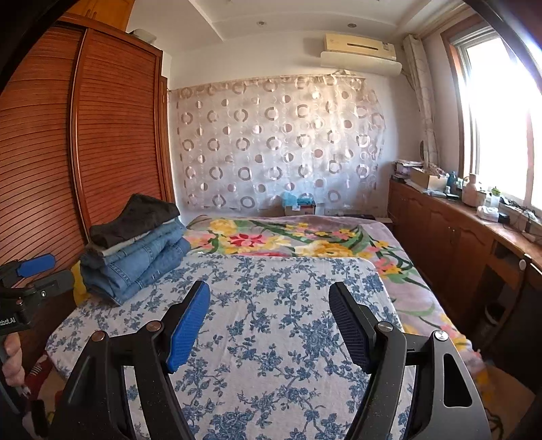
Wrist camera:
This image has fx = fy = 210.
Which is at a greater distance from the camera, the surface at [355, 240] or the surface at [232, 123]? the surface at [232, 123]
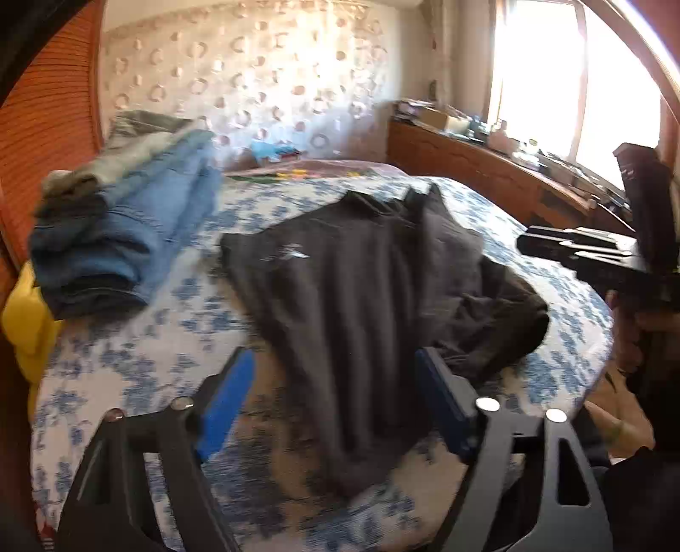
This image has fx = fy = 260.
Which is at a greater distance from the camera, the surface at [341, 111] or the surface at [313, 348]? the surface at [341, 111]
